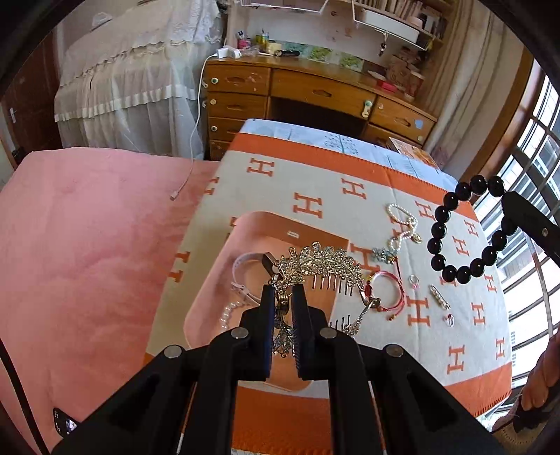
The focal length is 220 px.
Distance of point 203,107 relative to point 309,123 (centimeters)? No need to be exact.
Straight line: 59 cm.
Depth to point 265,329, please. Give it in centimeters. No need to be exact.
8 cm or so.
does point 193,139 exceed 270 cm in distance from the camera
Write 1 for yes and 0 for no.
0
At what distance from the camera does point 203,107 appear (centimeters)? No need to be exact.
Somewhere near 98 cm.
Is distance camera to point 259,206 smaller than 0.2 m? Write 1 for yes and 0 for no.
0
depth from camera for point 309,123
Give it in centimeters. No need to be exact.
Somewhere near 101 cm.
